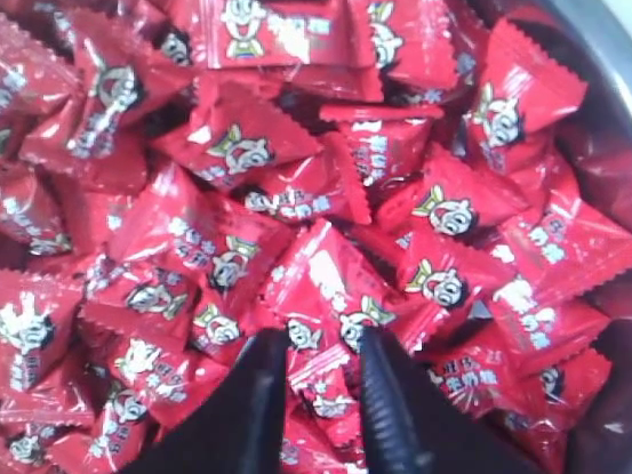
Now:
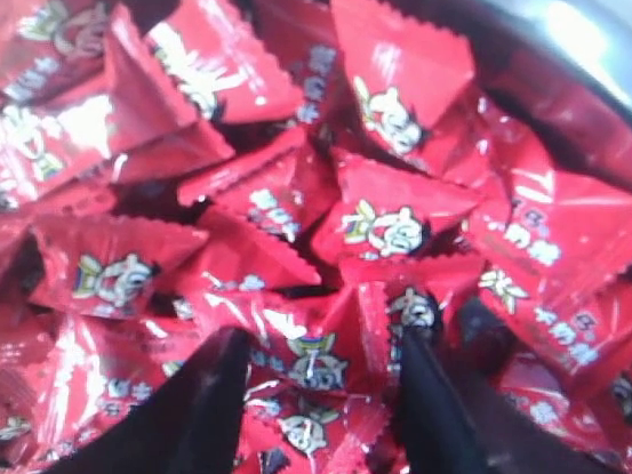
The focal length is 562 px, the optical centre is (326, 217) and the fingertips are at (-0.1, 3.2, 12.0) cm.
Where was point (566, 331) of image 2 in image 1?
[531, 322]
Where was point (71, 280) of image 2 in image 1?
[215, 138]
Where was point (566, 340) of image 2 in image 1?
[530, 328]
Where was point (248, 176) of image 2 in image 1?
[382, 121]
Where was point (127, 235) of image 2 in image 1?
[270, 124]
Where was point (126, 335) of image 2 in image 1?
[209, 202]
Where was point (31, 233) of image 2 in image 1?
[184, 91]
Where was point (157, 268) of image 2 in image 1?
[273, 158]
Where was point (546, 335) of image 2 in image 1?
[517, 321]
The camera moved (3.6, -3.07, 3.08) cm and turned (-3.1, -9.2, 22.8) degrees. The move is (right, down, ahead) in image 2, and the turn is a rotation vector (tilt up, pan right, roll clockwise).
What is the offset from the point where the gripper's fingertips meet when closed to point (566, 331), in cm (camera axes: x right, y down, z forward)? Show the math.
Match in image 1: (531, 322)
Lens distortion: small
Without the rotation = (531, 322) rotated by (3.1, 9.2, -22.8) degrees = (658, 186)
Disparity in y = 186 − 331 = -145 px
Pixels from centre = 186 − 217 = -31 px
Depth = (focal length × move down − pixels from centre × move ahead) / disparity = (562 × (-3.07) − (-31) × 3.08) / (-145) = (-1725.34 − (-95.48)) / (-145) = -1629.86 / (-145) = 11.2 cm
Right of the camera = (x − centre x) × depth / focal length = (566 − 326) × 11.2 / 562 = 4.8 cm
Down from the camera = (y − centre y) × depth / focal length = (331 − 217) × 11.2 / 562 = 2.3 cm
Offset = (right, down, depth) − fingertips = (4.8, 2.3, 11.2) − (-0.1, 3.2, 12.0) = (4.9, -0.9, -0.8) cm
Is that point where the fingertips would close? maybe
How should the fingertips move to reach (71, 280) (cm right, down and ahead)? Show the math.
Match in image 1: (215, 138)
Lens distortion: small
Without the rotation = (215, 138) rotated by (3.1, 9.2, -22.8) degrees = (277, 141)
Disparity in x = 277 − 71 = 206 px
Pixels from centre = 277 − 326 = -49 px
Depth = (focal length × move right − pixels from centre × move ahead) / disparity = (562 × 3.6 − (-49) × 3.08) / 206 = (2023.2 − (-150.92)) / 206 = 2174.12 / 206 = 10.6 cm
Right of the camera = (x − centre x) × depth / focal length = (71 − 326) × 10.6 / 562 = -4.8 cm
Down from the camera = (y − centre y) × depth / focal length = (280 − 217) × 10.6 / 562 = 1.2 cm
Offset = (right, down, depth) − fingertips = (-4.8, 1.2, 10.6) − (-0.1, 3.2, 12.0) = (-4.7, -2.0, -1.4) cm
Is that point where the fingertips would close? no
